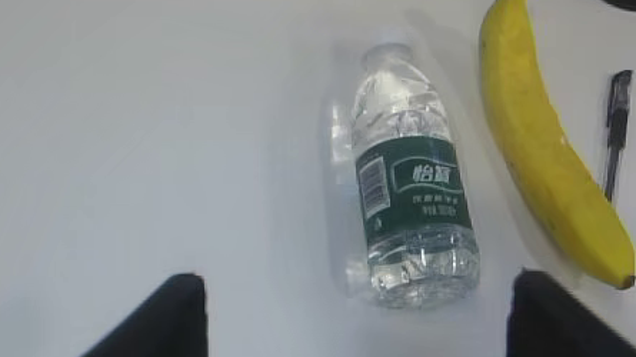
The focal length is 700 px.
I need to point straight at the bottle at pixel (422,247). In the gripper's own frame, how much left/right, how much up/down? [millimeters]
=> To center the bottle at pixel (422,247) on the tool axis, the gripper moves 36 mm right and 108 mm down.
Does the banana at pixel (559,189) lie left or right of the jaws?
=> Right, I think.
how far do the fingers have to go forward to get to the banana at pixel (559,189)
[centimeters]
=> 27.1 cm forward.
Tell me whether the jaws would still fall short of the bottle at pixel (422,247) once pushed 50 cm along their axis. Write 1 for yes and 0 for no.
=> 0
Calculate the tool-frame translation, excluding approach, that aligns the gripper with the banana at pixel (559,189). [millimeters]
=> Move the gripper 121 mm right and 102 mm down.
